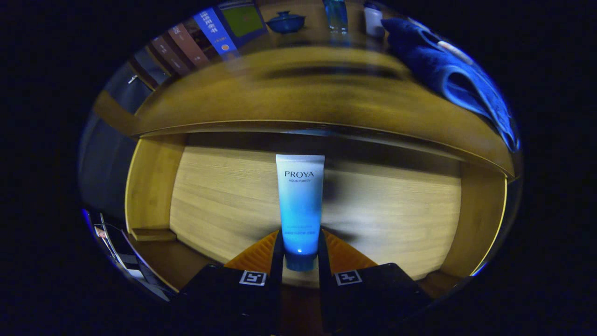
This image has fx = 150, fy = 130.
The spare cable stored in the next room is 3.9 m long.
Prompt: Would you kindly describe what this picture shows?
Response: A wide-angle view shows a gripper at a blue and white PROYA tube in front of an open wooden drawer, with various items on the surface above.

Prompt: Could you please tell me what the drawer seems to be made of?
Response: Light-coloured wood

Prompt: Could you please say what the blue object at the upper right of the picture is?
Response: It appears to be a piece of blue fabric, draped over the edge of the wooden surface.

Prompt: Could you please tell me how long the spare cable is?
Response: The spare cable is 3.9 m long.

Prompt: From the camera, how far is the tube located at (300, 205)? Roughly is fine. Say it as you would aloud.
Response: eleven centimetres

